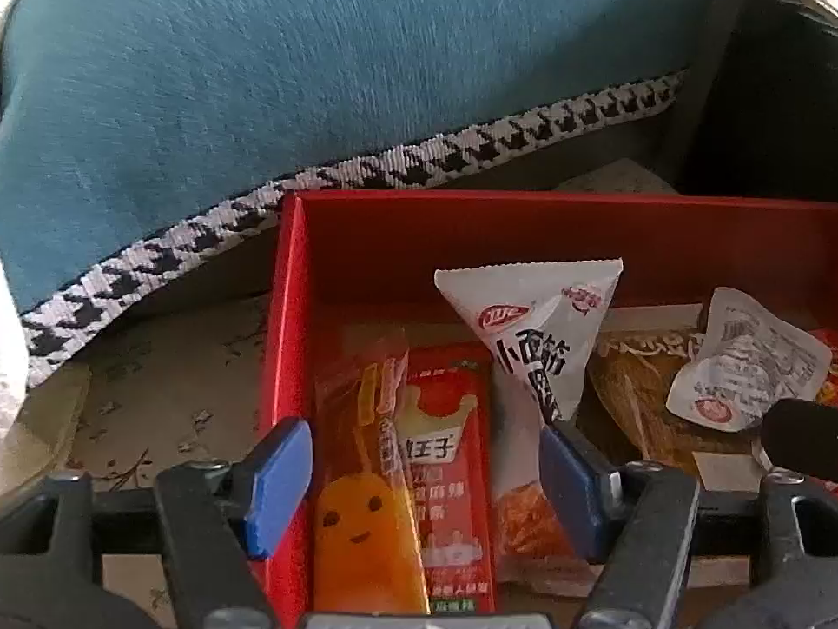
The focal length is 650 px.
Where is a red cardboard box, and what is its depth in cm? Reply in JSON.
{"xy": [359, 257], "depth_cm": 26.6}
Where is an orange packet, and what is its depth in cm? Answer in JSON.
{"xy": [369, 567], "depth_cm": 19.8}
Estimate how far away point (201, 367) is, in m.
0.28
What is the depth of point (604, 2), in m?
0.27
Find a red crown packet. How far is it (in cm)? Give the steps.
Position in the image: (442, 418)
Edge pixels: (410, 479), (487, 477)
Size in pixels = sqrt((487 - 410)^2 + (479 - 477)^2) = 77 px
Actual size ≈ 2.7 cm
Depth = focal length * actual size / size in pixels = 650 * 2.7 / 77 = 22.8 cm
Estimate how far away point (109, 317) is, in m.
0.22
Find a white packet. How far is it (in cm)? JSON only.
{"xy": [755, 360], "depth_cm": 24.4}
